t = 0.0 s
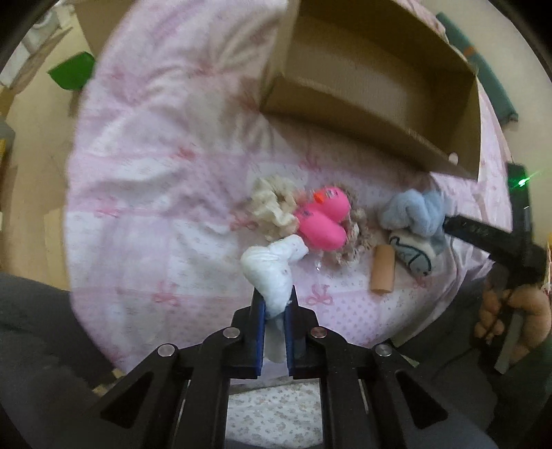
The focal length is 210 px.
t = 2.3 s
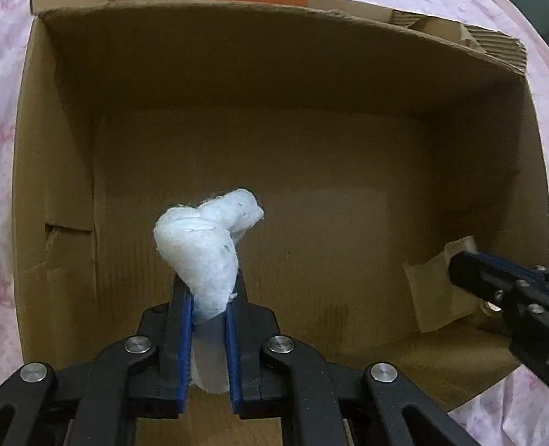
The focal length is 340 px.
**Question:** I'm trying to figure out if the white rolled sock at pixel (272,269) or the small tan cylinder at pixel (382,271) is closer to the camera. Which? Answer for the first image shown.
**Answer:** the white rolled sock

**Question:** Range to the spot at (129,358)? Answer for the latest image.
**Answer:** around 7.0 cm

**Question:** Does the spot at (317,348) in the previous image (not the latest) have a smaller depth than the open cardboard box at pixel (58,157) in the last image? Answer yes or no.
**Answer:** yes

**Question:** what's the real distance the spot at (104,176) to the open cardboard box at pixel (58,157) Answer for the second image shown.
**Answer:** around 6.7 cm

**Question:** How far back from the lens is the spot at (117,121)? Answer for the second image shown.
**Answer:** around 19.1 cm

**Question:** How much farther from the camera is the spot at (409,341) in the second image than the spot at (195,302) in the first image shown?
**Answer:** 7.5 cm

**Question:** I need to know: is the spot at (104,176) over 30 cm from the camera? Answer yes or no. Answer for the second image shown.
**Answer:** no

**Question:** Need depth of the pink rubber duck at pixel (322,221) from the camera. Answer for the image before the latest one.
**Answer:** around 14.9 cm

